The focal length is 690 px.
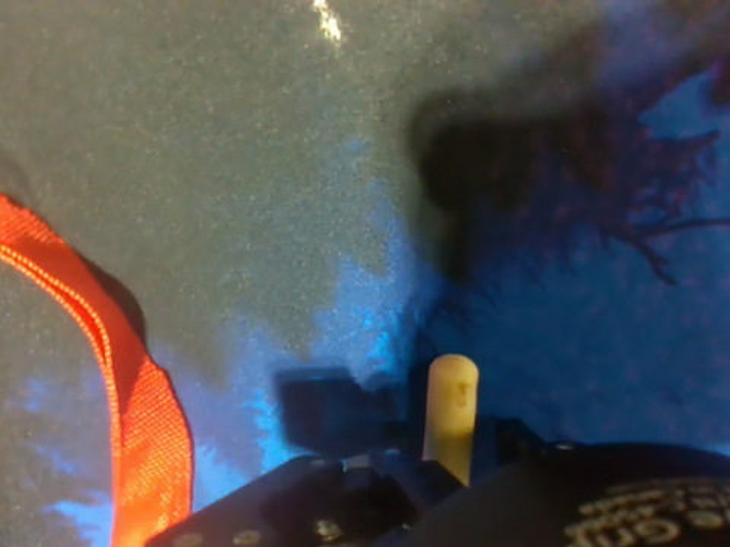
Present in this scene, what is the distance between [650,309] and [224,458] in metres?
0.14

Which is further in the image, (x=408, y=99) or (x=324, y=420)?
(x=324, y=420)

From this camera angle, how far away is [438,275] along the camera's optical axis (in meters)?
0.21

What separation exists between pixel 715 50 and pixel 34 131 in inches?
7.47

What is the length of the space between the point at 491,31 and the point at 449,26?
1.2 cm

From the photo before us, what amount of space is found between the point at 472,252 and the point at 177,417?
10.4cm

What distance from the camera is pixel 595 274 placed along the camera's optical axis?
0.21 metres

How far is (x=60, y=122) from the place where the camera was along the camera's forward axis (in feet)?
0.63

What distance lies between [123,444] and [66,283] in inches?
1.96

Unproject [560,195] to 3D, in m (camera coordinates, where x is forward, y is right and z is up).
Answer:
(0.200, 0.056, 0.022)

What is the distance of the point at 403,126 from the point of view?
0.638ft

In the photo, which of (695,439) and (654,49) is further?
(695,439)

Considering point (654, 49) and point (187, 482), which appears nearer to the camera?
point (654, 49)

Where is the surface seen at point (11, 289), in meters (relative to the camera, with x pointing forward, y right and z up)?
(0.207, -0.108, -0.005)

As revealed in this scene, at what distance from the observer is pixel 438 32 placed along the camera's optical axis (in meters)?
0.19

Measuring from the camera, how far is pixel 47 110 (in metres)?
0.19

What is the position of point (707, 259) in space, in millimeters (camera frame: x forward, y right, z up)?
(206, 100, 4)

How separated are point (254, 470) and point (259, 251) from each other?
7.4cm

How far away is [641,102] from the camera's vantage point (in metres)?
0.19

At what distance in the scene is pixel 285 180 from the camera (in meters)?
0.20

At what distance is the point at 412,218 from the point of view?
7.93 inches
